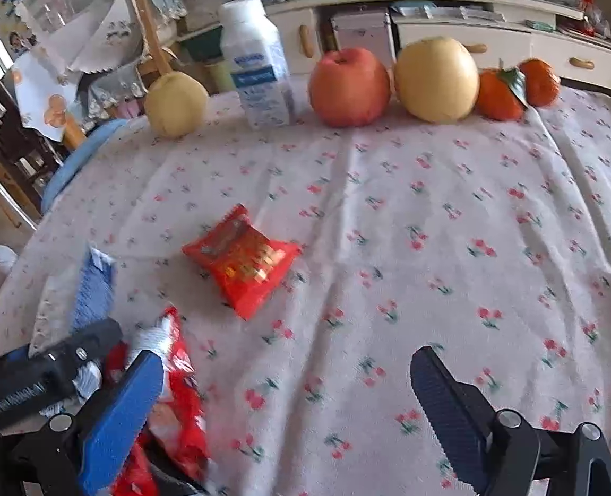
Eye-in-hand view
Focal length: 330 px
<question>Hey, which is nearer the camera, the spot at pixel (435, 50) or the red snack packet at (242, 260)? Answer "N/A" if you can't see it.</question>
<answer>Going with the red snack packet at (242, 260).</answer>
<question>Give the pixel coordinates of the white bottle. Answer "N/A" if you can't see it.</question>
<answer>(258, 67)</answer>
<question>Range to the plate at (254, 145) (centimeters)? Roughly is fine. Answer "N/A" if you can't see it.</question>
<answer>N/A</answer>
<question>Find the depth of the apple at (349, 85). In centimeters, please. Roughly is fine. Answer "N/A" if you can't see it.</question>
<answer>25 centimetres from the camera.</answer>
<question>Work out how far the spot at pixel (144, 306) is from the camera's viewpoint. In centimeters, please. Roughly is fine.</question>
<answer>Estimated at 21 centimetres.</answer>
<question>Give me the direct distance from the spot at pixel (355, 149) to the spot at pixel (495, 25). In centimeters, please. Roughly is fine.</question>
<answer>I get 118 centimetres.</answer>
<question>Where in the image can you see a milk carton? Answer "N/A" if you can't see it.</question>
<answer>N/A</answer>
